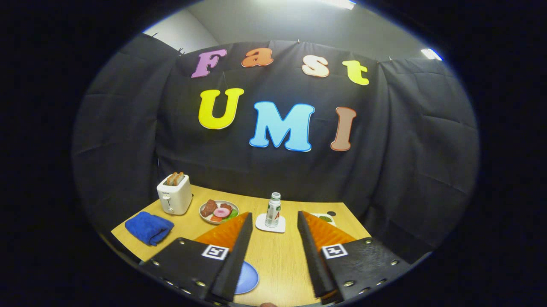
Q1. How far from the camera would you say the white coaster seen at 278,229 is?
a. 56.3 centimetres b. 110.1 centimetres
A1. a

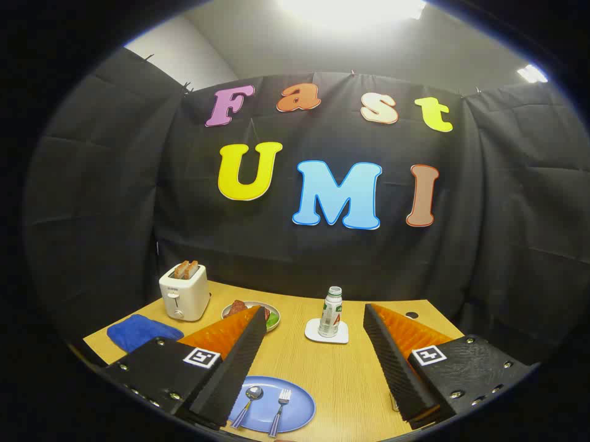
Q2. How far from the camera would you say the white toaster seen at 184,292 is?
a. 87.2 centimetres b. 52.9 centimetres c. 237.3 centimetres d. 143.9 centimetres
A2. b

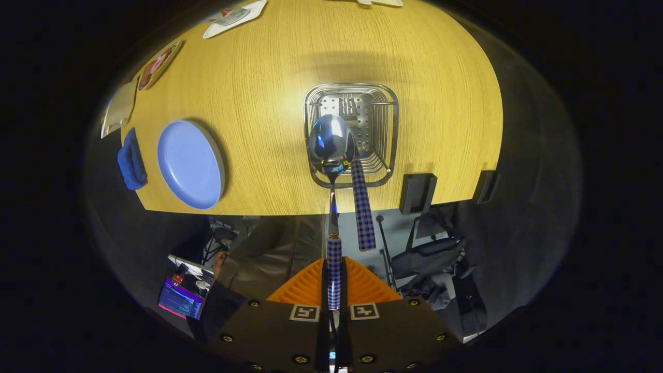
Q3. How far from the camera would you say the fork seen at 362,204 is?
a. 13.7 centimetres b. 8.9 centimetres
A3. a

